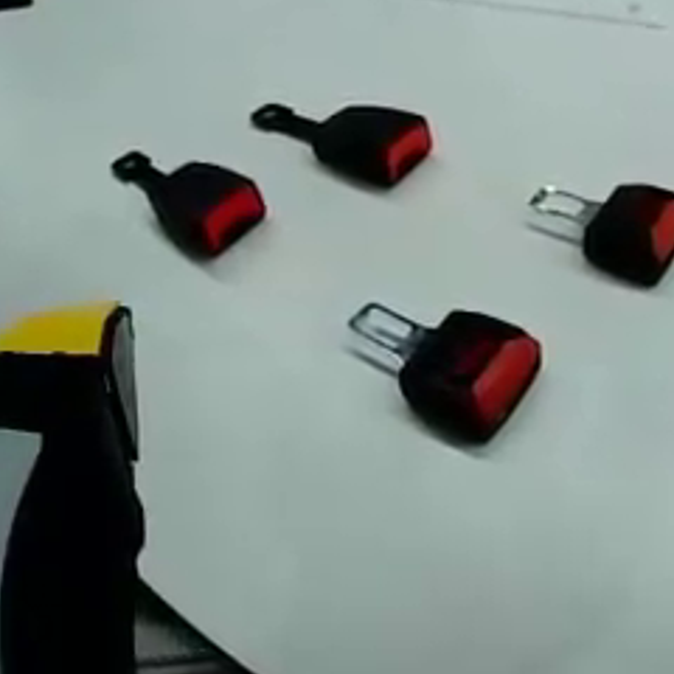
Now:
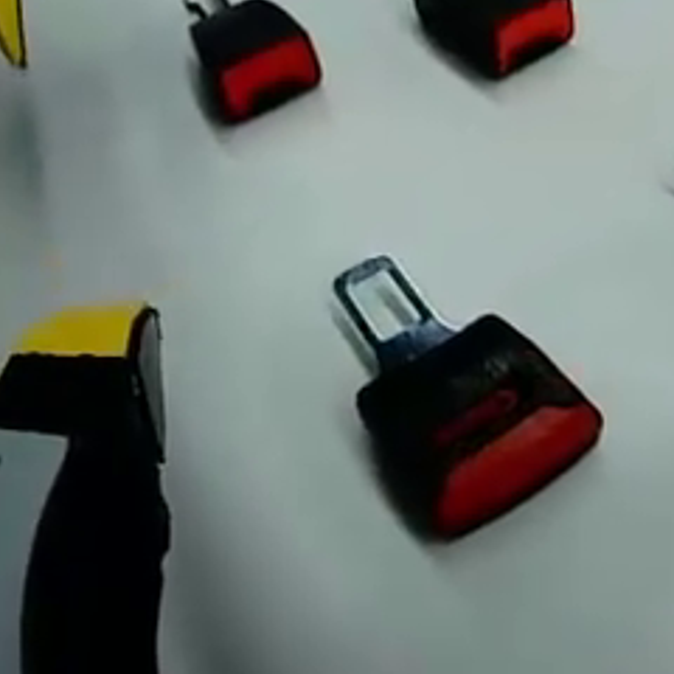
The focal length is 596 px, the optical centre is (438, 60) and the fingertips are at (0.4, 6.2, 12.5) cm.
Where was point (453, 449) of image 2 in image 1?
[469, 378]
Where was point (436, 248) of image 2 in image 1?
[395, 295]
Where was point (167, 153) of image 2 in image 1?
[168, 290]
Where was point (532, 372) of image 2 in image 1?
[495, 327]
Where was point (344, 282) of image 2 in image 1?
[354, 322]
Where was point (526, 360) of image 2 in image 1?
[489, 323]
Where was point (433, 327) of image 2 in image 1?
[421, 329]
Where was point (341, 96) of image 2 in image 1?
[282, 222]
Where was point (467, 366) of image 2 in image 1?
[456, 337]
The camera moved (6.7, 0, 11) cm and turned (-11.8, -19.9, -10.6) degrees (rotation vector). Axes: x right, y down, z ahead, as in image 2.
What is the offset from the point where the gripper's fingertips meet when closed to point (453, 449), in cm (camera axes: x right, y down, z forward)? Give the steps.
In image 1: (469, 378)
Lens distortion: significant, but it mostly cancels in the depth
Corrected for the turn = (469, 378) rotated by (11.8, 19.9, 10.6) degrees = (627, 267)
Disparity in y = 267 − 449 = -182 px
Pixels from centre = 267 − 60 = 207 px
Depth = (focal length × move down − pixels from centre × move ahead) ÷ disparity = (596 × 0 − 207 × 11) ÷ (-182) = (0 − 2277) ÷ (-182) = -2277 ÷ (-182) = 12.5 cm
Right of the camera ≈ 0.4 cm
Down from the camera ≈ 9.6 cm
Offset = (right, down, depth) − fingertips = (0.4, 9.6, 12.5) − (0.4, 6.2, 12.5) = (0.0, 3.4, 0.0) cm
Is that point where the fingertips would close? no
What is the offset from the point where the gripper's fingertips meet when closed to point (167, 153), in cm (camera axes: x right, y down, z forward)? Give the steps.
In image 1: (168, 290)
Lens distortion: too large to triangulate
Estimated depth ≈ 25.6 cm
Right of the camera ≈ -12.7 cm
Down from the camera ≈ 4.3 cm
Offset = (right, down, depth) − fingertips = (-12.7, 4.3, 25.6) − (0.4, 6.2, 12.5) = (-13.1, -1.9, 13.1) cm
Is that point where the fingertips would close? no
